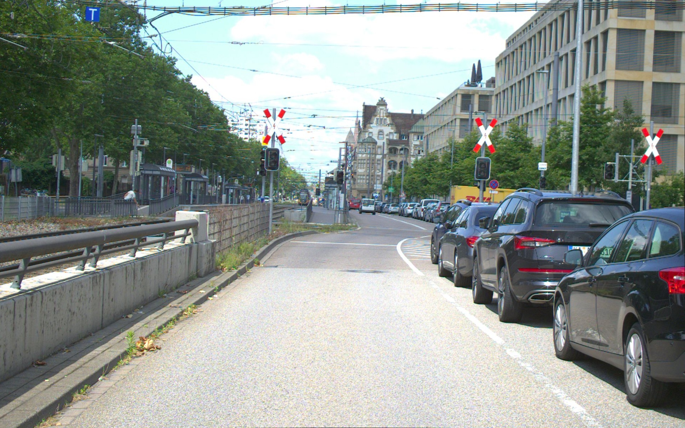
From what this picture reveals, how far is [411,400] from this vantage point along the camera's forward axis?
8990 mm

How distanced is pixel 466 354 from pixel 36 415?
17.3ft

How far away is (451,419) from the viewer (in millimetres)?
8364

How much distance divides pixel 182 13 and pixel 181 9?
0.17 m

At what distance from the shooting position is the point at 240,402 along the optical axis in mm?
8801

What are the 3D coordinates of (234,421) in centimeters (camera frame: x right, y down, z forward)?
(-70, 139, 810)

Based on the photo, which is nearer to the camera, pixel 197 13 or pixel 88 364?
pixel 88 364

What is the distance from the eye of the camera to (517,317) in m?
14.5

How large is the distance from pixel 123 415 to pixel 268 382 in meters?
1.73

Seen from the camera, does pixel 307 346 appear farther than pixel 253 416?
Yes

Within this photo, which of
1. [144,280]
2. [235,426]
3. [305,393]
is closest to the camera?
[235,426]

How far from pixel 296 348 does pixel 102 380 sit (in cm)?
286

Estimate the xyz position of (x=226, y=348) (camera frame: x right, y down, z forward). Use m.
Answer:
(-1.09, 1.32, 11.77)

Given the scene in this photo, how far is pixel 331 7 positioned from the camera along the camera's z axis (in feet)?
108

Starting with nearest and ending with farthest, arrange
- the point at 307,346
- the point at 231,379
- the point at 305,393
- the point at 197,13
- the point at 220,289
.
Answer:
the point at 305,393 → the point at 231,379 → the point at 307,346 → the point at 220,289 → the point at 197,13

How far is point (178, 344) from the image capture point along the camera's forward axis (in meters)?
11.9

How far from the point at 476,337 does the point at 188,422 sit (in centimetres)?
579

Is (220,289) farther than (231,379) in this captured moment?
Yes

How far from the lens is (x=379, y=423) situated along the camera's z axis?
26.8 ft

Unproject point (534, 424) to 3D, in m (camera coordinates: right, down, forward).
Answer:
(1.30, 1.43, 8.15)

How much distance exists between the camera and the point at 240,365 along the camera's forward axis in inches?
418

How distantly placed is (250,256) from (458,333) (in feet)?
37.2

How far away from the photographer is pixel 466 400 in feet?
30.1
